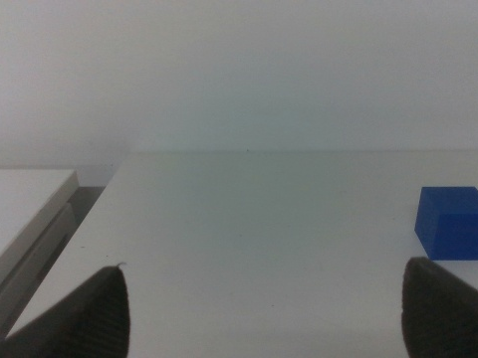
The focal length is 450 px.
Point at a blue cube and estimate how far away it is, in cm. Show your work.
Pixel: (455, 223)
Edges: (456, 187), (456, 260)
Span in pixels = 260 - 187 = 73 px
Real span ≈ 6.8 cm
Distance = focal length × real span / span in pixels = 450 × 6.8 / 73 = 41.9 cm
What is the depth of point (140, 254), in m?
0.436
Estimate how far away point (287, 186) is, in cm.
54.9
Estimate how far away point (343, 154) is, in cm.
62.6
